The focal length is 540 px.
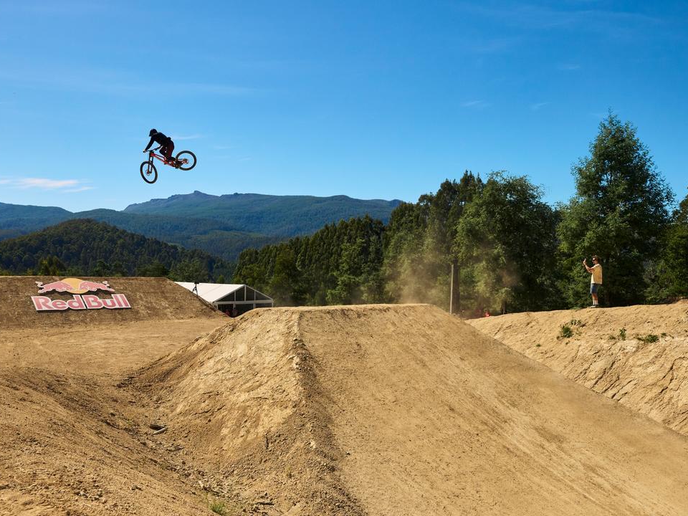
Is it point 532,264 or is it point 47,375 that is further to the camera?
point 532,264

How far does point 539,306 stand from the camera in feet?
136

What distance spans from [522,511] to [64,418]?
30.5 ft

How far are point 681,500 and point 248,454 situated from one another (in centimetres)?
969

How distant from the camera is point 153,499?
785 cm

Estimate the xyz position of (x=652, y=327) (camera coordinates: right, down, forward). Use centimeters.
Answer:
(1069, 243, 1943)

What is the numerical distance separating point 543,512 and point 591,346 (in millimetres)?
11285

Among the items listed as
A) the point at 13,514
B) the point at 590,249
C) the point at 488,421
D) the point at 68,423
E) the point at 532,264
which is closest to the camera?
the point at 13,514

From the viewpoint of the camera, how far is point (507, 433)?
43.1ft

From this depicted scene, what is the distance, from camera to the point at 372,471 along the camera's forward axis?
10286 millimetres

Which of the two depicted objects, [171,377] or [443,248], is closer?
[171,377]

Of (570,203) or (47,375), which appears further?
(570,203)

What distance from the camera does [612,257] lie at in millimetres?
35241

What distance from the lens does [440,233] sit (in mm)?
57675

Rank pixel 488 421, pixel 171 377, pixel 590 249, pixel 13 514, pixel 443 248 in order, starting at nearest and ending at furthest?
pixel 13 514, pixel 488 421, pixel 171 377, pixel 590 249, pixel 443 248

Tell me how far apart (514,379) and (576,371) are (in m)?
4.99

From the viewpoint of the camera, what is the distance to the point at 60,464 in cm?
792

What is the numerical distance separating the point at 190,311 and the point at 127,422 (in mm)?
20418

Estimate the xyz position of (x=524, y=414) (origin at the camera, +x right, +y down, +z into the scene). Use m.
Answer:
(4.71, 4.10, 14.40)

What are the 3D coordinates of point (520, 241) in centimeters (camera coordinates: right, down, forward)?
(1310, -124, 4105)

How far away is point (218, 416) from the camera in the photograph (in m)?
12.8

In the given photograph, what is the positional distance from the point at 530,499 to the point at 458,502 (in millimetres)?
1692

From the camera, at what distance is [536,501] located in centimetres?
1076
